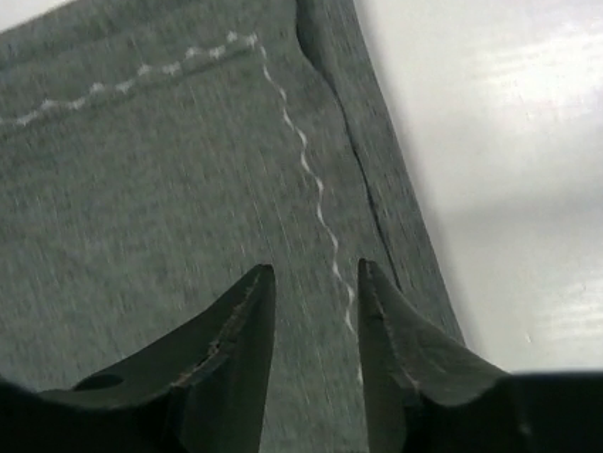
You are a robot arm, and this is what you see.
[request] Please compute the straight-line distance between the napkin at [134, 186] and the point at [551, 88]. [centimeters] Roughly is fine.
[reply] 18 centimeters
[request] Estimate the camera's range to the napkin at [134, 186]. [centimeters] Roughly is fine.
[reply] 25 centimeters
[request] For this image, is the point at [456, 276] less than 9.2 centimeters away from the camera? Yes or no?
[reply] no
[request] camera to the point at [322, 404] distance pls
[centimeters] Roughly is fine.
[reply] 24 centimeters
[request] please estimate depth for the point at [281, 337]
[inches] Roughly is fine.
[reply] 9 inches
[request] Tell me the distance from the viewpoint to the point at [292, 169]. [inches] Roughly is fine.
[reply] 9 inches
